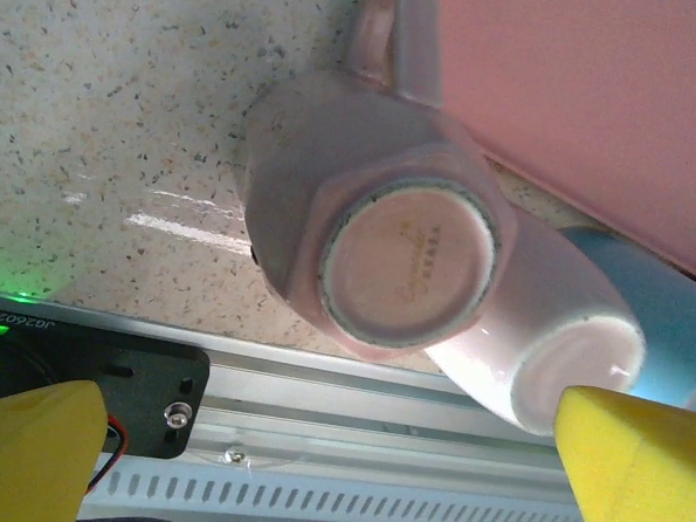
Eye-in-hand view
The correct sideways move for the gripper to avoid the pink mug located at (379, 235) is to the left.
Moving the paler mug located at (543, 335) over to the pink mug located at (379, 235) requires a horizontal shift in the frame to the left.
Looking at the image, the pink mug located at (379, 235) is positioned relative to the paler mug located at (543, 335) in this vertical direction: up.
